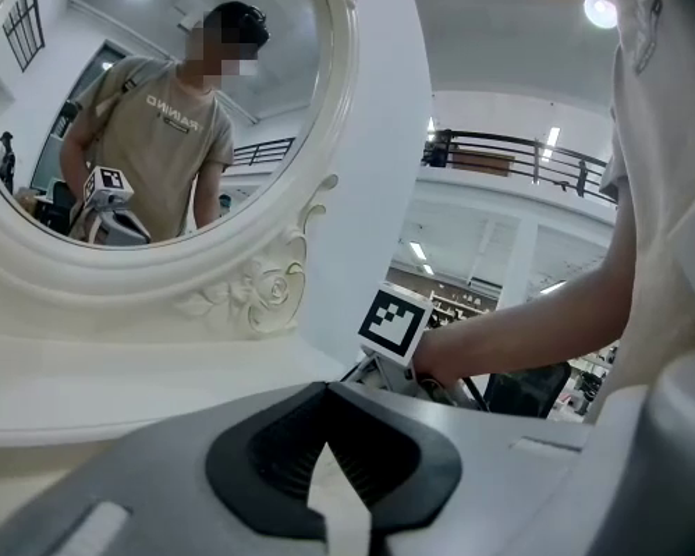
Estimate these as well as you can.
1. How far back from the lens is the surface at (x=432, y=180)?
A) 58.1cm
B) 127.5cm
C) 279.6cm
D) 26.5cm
C)
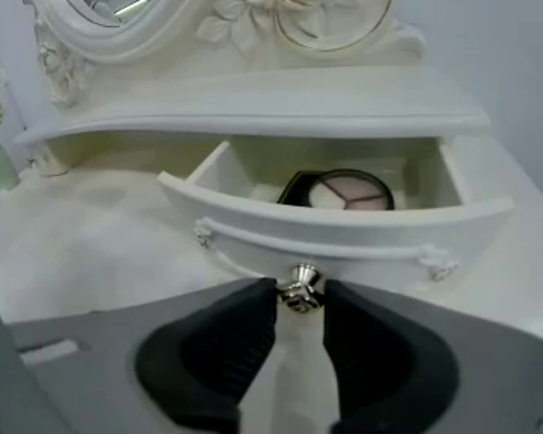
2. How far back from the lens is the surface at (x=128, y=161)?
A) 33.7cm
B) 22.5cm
A)
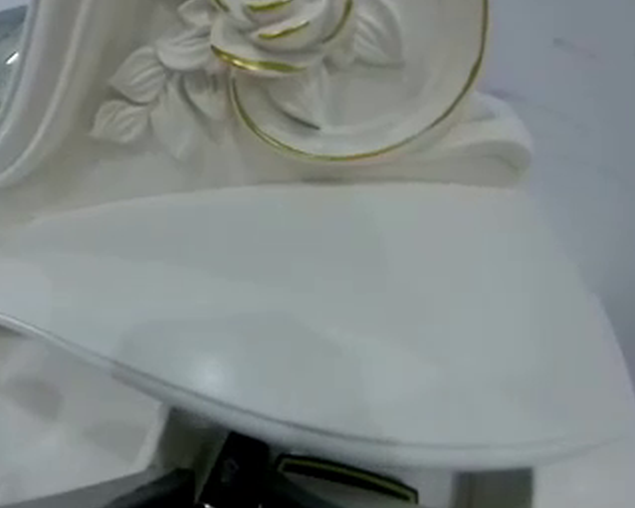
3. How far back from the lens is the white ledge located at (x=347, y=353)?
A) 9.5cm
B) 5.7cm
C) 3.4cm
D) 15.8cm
A)
